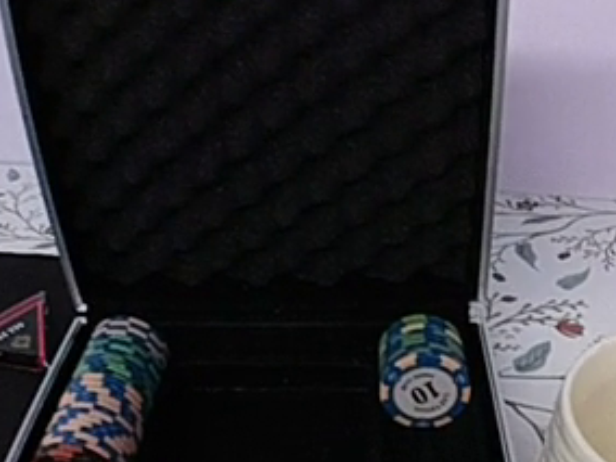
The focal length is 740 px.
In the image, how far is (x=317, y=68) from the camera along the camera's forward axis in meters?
0.289

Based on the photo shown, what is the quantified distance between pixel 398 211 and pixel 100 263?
14.6 cm

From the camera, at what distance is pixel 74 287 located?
355 millimetres

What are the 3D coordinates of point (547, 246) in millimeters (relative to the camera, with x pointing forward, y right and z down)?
(454, 152, 10)

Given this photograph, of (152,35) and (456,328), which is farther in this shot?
(456,328)

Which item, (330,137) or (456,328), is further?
(456,328)

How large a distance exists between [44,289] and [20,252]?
0.199 feet

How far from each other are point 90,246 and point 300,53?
0.463 feet

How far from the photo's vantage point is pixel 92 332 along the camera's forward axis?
36.0cm

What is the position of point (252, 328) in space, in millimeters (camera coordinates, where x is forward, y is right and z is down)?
(348, -26, 46)

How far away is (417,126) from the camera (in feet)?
0.989

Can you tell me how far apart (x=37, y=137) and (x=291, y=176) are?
0.373 ft

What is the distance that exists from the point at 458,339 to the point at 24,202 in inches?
15.18

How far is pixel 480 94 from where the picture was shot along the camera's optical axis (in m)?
0.290

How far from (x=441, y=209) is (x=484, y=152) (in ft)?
0.116

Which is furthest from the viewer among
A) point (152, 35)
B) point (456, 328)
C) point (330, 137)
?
point (456, 328)

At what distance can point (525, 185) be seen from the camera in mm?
522

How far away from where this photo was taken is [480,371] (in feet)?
1.034

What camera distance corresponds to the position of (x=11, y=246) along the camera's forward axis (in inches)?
19.71

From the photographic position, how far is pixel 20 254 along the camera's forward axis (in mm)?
484

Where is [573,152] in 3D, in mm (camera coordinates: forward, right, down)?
(502, 189, -56)

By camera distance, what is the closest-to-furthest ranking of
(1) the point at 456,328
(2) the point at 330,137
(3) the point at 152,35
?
(3) the point at 152,35
(2) the point at 330,137
(1) the point at 456,328
